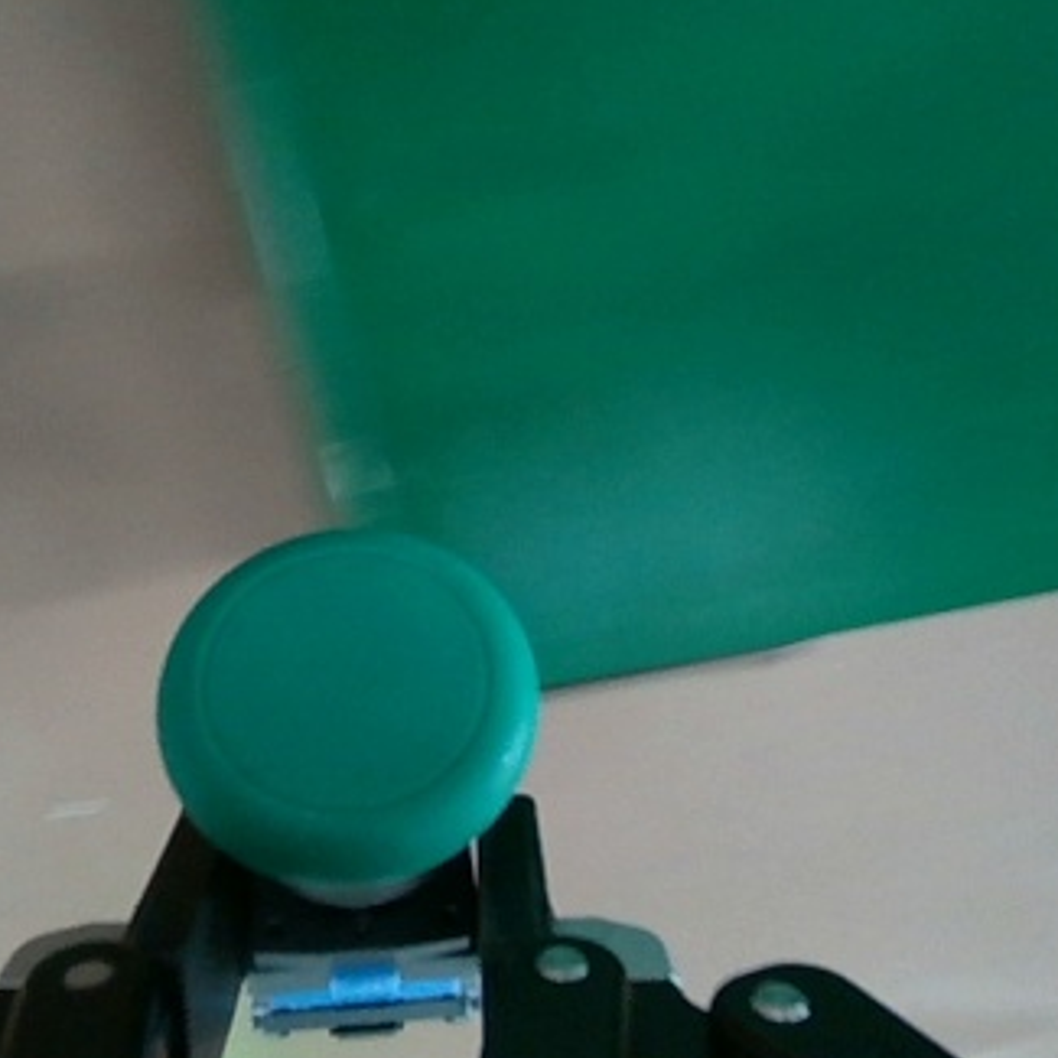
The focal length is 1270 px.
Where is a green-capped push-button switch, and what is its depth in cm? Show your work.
Position in the image: (349, 721)
Edge pixels: (213, 844), (480, 577)
Size in pixels = √((480 - 213)² + (844 - 577)²) = 378 px
Real size ≈ 3.6 cm
Depth = focal length · real size / size in pixels = 1270 · 3.6 / 378 = 12.1 cm
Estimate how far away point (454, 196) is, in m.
0.170
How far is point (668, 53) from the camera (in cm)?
16.0
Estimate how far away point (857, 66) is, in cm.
16.4
